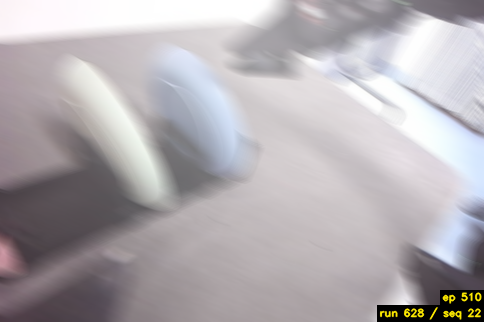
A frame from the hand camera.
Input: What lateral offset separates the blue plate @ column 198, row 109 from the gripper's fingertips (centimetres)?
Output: 9.1 cm to the left
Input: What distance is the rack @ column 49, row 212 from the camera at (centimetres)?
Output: about 46.7 cm
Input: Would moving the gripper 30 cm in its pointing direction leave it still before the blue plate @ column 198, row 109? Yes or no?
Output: yes
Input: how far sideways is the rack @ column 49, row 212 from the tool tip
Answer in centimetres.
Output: 27.5 cm to the left
